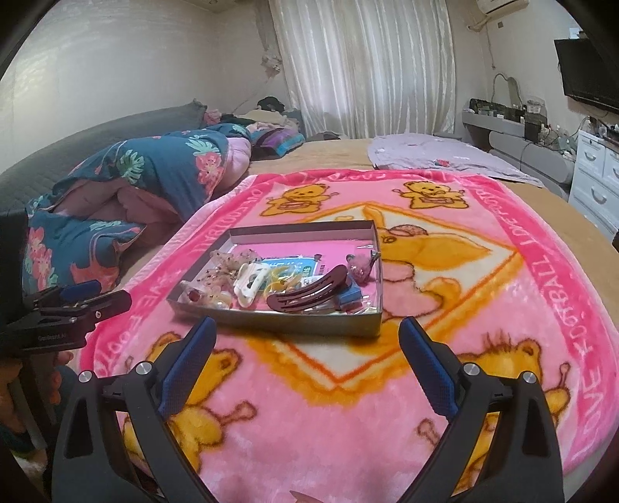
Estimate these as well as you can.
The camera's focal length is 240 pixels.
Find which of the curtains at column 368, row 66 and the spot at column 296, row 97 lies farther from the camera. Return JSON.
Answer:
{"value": "spot at column 296, row 97"}
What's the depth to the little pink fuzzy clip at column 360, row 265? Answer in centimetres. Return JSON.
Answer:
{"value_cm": 31.6}
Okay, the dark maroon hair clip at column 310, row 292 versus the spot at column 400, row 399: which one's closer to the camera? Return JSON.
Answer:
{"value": "spot at column 400, row 399"}
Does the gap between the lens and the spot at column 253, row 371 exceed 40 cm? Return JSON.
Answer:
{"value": false}
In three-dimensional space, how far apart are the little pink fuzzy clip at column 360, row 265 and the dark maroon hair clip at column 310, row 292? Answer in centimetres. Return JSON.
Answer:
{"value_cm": 7.9}
